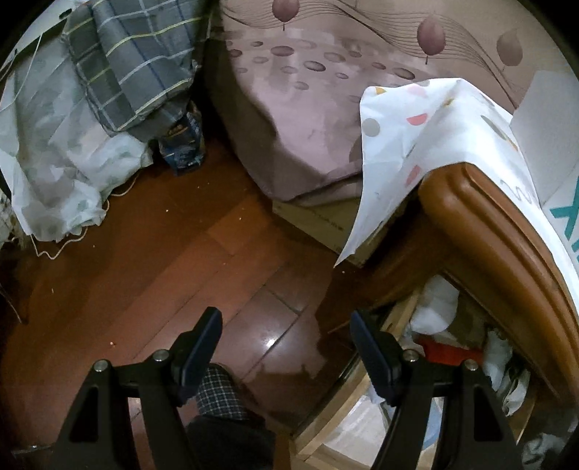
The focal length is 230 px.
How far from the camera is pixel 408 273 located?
17.8cm

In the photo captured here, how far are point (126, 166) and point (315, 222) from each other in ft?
2.22

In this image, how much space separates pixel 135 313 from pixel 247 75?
67.4 cm

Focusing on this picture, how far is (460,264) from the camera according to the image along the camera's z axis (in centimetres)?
12.7

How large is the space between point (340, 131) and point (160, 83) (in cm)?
48.9

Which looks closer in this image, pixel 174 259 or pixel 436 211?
pixel 436 211

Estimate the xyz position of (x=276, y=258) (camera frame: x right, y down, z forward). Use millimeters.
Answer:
(-36, 63, 604)

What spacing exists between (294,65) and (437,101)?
29.6 cm

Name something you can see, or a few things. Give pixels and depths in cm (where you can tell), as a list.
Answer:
- grey plaid cloth (135, 58)
- checked slipper (219, 395): 35.5 cm

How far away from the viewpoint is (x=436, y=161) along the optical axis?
10.8cm

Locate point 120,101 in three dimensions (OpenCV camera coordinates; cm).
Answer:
(-54.6, -45.0, 47.6)

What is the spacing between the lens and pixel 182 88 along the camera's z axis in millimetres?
487

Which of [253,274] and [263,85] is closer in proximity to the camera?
[263,85]

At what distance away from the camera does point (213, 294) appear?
540 millimetres

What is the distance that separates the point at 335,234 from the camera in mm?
553

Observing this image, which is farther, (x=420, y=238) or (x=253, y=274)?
(x=253, y=274)

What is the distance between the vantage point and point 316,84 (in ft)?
1.29

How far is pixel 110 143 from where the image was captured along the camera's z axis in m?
0.54
